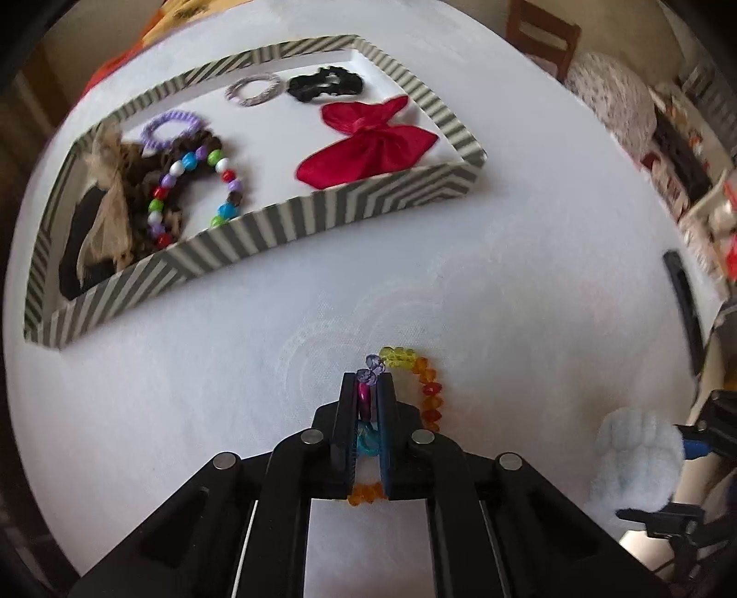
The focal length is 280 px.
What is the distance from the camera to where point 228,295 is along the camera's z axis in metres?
0.136

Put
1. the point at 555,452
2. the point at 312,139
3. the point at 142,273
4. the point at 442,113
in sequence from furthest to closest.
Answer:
1. the point at 312,139
2. the point at 442,113
3. the point at 555,452
4. the point at 142,273

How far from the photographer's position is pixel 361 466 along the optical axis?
4.67 inches

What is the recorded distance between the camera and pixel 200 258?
0.121 metres

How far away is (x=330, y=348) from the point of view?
0.441ft

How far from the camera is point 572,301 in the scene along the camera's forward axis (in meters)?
0.159

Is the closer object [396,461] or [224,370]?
[396,461]

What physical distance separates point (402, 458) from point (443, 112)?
19.7 cm

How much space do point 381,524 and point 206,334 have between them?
13.2cm

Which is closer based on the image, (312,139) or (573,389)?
(573,389)

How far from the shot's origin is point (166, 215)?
0.134 metres

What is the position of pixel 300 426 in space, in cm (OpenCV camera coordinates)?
(-3.2, 5.5, 12.2)

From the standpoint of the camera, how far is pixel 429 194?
0.505 ft

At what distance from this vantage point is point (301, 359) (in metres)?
0.131

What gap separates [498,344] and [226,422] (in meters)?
0.148

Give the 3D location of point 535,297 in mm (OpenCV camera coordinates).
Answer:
(105, -7, 156)

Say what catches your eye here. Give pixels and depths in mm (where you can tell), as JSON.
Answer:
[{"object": "red bow", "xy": [368, 142], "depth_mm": 148}, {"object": "multicolour bead bracelet", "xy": [198, 193]}, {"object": "beaded bracelet", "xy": [425, 391]}, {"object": "white tablecloth", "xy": [230, 391], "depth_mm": 123}, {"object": "striped tray", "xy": [322, 215], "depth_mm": 136}, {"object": "black scrunchie", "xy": [324, 85]}]

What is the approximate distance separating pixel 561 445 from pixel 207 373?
8.17 inches
